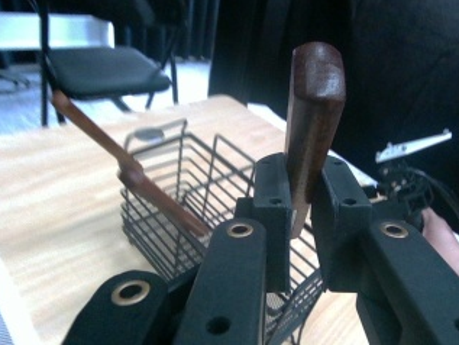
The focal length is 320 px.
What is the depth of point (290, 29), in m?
1.530
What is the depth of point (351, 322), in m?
0.341
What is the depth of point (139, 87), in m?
1.099
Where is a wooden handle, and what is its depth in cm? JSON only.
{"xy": [135, 181], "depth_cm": 16.4}
